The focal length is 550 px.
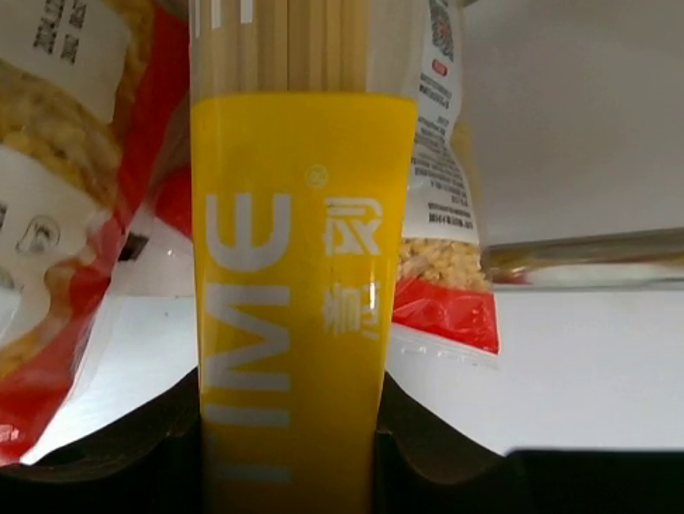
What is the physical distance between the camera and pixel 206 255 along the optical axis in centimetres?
8.0

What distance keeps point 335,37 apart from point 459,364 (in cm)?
32.5

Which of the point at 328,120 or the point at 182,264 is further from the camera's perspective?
the point at 182,264

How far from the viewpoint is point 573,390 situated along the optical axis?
31.5 centimetres

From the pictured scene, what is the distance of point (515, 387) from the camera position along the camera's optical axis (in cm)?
34.3

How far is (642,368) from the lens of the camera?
0.940 ft

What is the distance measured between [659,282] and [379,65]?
0.193 meters

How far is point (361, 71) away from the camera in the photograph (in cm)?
7.9

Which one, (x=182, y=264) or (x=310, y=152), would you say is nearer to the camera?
(x=310, y=152)

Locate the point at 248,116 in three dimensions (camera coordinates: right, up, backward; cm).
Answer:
(-1.3, 1.9, -7.6)

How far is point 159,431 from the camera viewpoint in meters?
0.084

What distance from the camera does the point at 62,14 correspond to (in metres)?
0.159

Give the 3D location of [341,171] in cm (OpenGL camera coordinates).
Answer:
(0.0, 1.2, -7.8)

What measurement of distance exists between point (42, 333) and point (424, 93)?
0.186m

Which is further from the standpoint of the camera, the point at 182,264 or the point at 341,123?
the point at 182,264

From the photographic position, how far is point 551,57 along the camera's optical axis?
0.302 metres

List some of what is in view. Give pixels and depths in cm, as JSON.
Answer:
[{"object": "yellow spaghetti packet", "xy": [292, 233], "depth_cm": 7.8}]

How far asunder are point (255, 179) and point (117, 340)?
231 mm
